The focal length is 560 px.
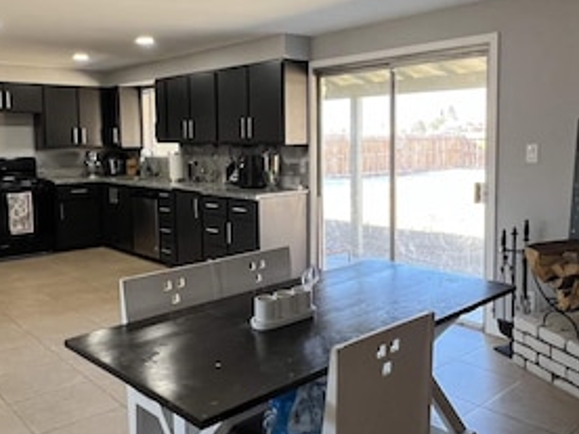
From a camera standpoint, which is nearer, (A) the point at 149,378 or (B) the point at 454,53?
(A) the point at 149,378

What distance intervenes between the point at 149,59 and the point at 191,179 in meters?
1.46

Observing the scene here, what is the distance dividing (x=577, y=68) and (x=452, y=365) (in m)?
1.93

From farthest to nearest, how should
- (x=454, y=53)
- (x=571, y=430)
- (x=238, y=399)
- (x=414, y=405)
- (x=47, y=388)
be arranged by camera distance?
1. (x=454, y=53)
2. (x=47, y=388)
3. (x=571, y=430)
4. (x=414, y=405)
5. (x=238, y=399)

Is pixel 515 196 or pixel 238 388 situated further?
pixel 515 196

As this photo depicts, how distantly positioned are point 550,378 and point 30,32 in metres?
4.75

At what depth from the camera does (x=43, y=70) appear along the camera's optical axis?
277 inches

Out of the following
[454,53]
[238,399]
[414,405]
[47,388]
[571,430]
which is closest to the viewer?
[238,399]

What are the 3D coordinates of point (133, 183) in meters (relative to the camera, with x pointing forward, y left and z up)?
(6.65, 1.81, 0.42)

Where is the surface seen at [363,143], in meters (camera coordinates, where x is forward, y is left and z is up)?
(4.87, -0.66, 0.66)

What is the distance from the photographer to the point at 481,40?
3682 mm

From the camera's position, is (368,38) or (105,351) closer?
(105,351)

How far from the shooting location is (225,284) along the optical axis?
8.34 feet

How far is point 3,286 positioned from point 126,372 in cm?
440

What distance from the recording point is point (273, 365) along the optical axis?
1.73 meters

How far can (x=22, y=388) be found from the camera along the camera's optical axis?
10.8ft

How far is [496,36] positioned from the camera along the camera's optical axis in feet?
11.8

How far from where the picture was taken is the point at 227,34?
4965mm

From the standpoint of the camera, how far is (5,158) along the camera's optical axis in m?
6.94

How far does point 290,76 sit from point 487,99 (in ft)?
6.21

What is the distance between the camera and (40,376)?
3.44 metres

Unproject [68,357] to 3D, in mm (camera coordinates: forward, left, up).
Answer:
(3679, 1382, -870)

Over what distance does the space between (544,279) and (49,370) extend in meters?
2.91
